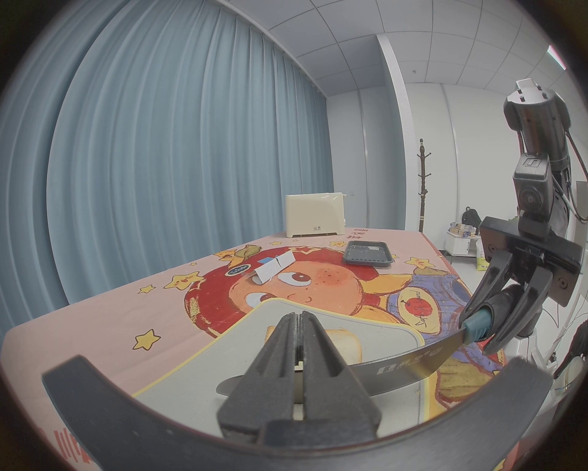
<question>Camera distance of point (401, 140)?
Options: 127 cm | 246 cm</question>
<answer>127 cm</answer>
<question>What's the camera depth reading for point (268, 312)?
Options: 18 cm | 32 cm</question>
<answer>18 cm</answer>
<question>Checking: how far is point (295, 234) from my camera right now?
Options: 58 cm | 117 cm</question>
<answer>58 cm</answer>
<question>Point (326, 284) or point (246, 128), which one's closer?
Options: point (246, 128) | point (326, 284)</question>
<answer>point (326, 284)</answer>
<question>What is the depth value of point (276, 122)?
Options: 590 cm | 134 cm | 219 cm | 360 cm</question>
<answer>134 cm</answer>
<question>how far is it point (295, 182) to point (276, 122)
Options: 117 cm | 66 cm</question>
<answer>66 cm</answer>
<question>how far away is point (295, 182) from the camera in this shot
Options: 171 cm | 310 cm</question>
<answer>171 cm</answer>
